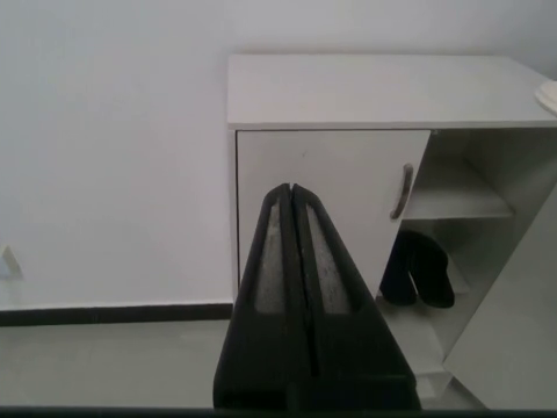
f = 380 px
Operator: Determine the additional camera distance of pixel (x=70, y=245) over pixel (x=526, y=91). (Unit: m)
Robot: 0.302
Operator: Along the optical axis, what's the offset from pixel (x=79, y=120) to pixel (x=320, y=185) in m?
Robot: -0.188
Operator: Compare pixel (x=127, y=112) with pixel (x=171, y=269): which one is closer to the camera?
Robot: pixel (x=127, y=112)
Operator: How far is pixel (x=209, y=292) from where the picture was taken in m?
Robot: 0.979
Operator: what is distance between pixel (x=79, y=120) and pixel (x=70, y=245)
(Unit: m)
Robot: 0.318
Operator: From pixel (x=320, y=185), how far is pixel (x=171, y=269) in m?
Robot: 0.570
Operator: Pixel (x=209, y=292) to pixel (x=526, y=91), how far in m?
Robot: 0.776
